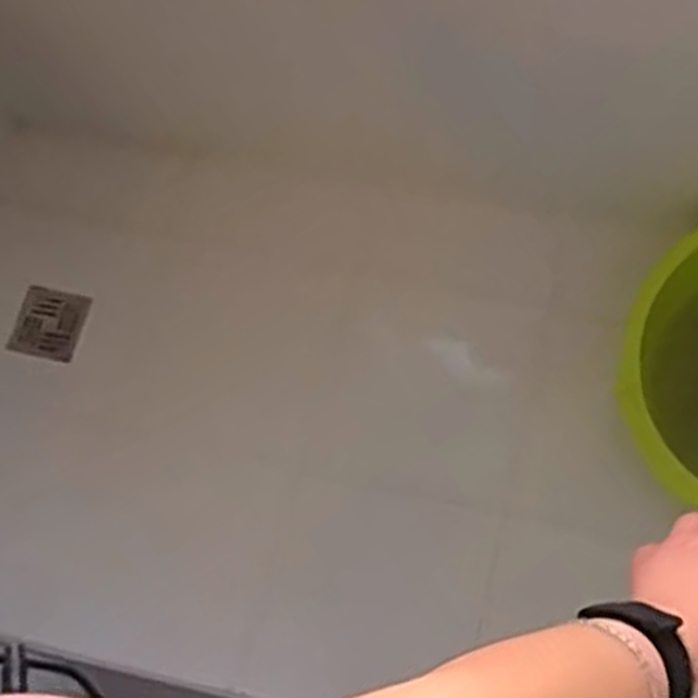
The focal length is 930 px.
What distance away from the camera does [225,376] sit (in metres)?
1.56

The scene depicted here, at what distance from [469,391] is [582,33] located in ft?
1.86

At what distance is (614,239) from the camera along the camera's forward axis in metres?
1.35

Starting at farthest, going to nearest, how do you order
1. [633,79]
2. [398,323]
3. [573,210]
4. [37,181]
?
1. [37,181]
2. [398,323]
3. [573,210]
4. [633,79]

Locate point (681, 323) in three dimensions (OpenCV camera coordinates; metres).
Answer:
(0.465, -0.037, 1.246)

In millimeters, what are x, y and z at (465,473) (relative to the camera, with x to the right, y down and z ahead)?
(184, 189, 1437)

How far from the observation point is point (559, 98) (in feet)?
4.22

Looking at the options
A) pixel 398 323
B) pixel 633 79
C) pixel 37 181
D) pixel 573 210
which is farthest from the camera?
pixel 37 181

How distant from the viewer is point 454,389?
1470 mm

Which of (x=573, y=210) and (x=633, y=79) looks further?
(x=573, y=210)

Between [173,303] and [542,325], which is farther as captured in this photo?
[173,303]

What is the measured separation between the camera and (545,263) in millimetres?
1409

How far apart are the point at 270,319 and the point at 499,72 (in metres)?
0.54

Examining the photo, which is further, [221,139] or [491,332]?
[221,139]

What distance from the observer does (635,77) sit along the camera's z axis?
1188mm

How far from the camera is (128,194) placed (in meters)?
1.66

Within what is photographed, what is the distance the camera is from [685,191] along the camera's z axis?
4.076 ft

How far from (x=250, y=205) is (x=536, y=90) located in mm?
533

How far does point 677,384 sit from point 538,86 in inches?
18.46

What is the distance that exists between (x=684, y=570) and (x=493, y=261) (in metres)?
0.99

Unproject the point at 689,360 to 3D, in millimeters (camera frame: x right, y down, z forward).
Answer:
(478, 15, 1253)

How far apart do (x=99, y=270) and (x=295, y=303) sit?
0.34m

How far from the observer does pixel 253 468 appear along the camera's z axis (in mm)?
1528
